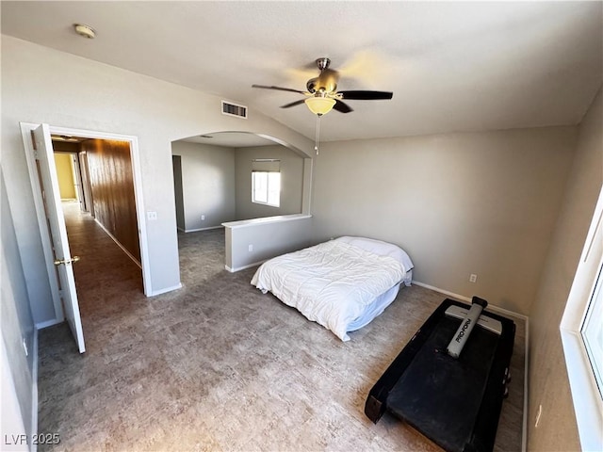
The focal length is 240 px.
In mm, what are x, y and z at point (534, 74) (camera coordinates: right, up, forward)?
(1939, 1258, 2025)

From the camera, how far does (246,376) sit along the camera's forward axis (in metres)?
2.04

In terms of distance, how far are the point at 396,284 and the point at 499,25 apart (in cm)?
265

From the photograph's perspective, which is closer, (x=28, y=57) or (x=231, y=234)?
(x=28, y=57)

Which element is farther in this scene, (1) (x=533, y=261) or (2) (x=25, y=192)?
(1) (x=533, y=261)

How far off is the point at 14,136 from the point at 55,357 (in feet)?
6.46

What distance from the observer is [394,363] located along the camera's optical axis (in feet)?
6.33

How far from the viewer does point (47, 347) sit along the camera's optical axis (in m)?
2.25

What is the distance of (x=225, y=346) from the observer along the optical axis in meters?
2.37

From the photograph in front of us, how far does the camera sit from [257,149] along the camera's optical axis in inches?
252

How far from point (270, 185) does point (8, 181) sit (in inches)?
180

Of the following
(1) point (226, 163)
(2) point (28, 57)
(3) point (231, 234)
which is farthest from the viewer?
(1) point (226, 163)

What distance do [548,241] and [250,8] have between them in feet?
12.5

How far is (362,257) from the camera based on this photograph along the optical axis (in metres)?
3.68

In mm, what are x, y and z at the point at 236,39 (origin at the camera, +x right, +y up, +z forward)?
(-528, 1530, 1993)

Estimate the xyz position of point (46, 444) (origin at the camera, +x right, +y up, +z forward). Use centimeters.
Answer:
(-154, -133, 147)

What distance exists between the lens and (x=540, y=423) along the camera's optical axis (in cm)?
136

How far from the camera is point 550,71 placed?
6.41 feet

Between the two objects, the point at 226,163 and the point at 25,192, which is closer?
the point at 25,192

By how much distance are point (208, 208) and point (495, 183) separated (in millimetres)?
6221

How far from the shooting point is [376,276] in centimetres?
302

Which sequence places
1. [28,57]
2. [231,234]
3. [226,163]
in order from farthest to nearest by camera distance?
[226,163] → [231,234] → [28,57]

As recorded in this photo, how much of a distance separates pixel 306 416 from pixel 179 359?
4.02 feet
